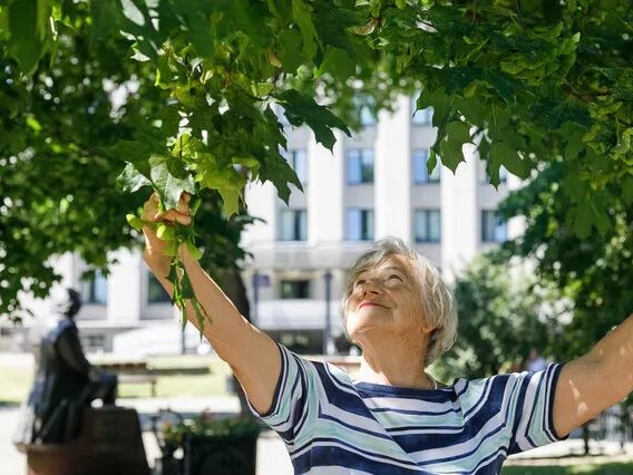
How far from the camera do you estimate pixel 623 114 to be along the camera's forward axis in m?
3.42

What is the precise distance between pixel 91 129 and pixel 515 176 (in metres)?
6.15

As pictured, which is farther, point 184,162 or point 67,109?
point 67,109

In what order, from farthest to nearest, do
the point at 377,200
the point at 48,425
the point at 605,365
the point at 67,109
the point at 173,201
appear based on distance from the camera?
the point at 377,200 > the point at 48,425 > the point at 67,109 > the point at 605,365 > the point at 173,201

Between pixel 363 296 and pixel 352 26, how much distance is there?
73cm

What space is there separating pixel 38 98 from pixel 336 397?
7.01m

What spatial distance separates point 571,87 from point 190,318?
141 cm

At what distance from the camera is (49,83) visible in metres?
10.9

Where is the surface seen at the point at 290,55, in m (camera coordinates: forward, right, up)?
(3.32, -0.07, 0.48)

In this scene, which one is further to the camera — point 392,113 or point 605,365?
point 392,113

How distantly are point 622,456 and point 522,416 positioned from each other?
14.5 m

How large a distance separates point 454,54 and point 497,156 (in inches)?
28.3

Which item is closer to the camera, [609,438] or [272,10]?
[272,10]

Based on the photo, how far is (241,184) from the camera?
9.69 feet

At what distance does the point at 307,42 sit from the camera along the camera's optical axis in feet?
10.4

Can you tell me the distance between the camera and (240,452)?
11.8 m

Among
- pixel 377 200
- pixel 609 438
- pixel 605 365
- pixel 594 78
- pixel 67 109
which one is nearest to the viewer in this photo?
pixel 605 365

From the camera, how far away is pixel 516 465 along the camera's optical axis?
16024 millimetres

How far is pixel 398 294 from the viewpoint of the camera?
3.33 meters

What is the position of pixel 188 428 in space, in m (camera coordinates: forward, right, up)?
(12.07, -1.21, -1.81)

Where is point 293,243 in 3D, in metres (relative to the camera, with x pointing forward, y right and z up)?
(55.38, -0.99, -0.27)

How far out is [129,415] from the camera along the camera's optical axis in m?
12.4

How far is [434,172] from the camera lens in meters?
3.97
